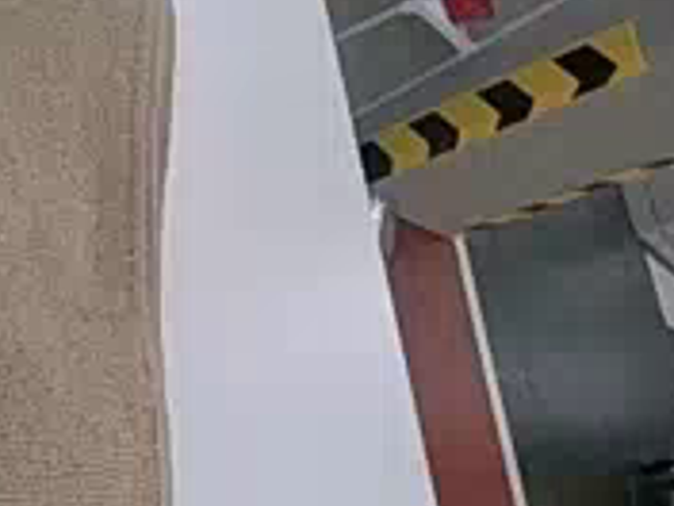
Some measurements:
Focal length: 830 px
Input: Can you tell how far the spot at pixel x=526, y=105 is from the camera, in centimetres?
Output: 220.3 centimetres
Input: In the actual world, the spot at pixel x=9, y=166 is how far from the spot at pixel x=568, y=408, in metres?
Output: 3.834 metres
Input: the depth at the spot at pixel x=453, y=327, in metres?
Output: 2.970 metres
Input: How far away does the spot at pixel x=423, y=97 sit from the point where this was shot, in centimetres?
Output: 231.0 centimetres
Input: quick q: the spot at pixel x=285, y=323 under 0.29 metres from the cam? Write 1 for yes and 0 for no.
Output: 0
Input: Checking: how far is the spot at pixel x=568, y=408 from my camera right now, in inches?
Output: 152.1 inches
